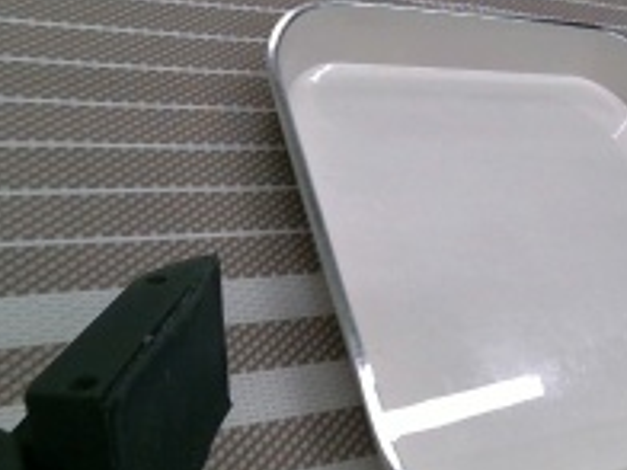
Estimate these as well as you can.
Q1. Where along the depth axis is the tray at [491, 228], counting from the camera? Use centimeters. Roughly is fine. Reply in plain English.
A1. I'd estimate 20 cm.

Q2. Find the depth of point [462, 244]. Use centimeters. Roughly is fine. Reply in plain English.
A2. 19 cm from the camera.

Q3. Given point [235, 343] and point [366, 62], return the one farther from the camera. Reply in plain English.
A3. point [366, 62]

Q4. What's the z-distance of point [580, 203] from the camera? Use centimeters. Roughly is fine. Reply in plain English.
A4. Maybe 22 cm.

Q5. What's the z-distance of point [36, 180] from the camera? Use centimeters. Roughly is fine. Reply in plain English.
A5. Estimated at 16 cm.

